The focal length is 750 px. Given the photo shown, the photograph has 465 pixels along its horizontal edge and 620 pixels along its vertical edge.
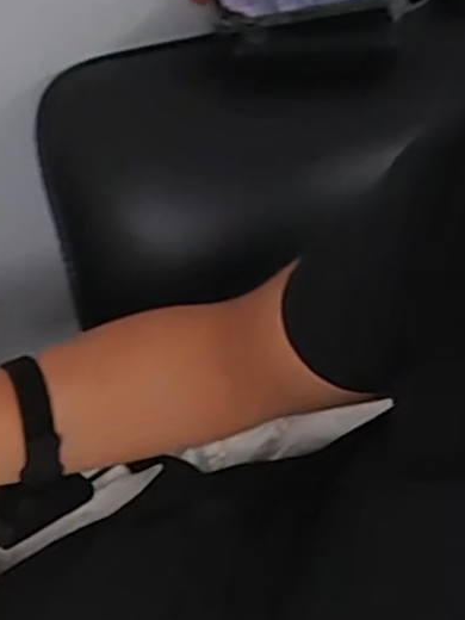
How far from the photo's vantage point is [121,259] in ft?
2.38

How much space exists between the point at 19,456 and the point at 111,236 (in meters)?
0.32

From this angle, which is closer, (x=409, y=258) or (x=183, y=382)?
(x=183, y=382)

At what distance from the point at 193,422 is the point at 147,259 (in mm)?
295

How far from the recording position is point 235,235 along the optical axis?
0.76m

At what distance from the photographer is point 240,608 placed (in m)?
0.51

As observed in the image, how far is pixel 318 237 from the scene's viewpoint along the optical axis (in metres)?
0.77

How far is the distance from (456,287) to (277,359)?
375 millimetres

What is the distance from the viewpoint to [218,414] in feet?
1.54

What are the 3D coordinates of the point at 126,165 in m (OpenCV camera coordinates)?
(-0.100, -0.135, 0.706)

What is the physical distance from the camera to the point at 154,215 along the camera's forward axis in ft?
2.40

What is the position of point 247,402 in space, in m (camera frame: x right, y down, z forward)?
(0.008, 0.058, 0.464)

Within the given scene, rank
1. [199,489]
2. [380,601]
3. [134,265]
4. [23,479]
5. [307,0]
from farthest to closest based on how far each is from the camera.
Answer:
[134,265] > [307,0] > [199,489] > [380,601] > [23,479]

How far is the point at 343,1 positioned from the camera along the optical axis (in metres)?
0.67

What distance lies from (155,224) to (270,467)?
0.27 m

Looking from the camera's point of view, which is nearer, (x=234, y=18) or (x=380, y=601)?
(x=380, y=601)

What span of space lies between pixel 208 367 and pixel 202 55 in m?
0.38

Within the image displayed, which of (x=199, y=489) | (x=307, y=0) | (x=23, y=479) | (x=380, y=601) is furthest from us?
(x=307, y=0)

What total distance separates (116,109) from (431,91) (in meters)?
0.29

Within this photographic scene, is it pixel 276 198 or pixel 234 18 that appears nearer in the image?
pixel 234 18

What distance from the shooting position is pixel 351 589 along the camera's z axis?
50.7 centimetres

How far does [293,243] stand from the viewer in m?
0.78

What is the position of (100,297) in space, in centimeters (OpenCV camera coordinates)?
(-13.1, -1.2, 73.1)
